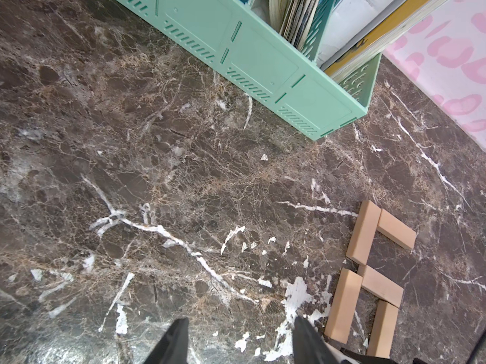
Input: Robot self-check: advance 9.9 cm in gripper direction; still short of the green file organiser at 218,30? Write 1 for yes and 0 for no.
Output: 1
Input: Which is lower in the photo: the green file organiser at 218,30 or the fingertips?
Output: The fingertips.
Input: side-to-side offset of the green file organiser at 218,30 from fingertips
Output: Left by 2.4 cm.
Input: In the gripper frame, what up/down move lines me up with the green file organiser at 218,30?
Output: Up by 13.0 cm.
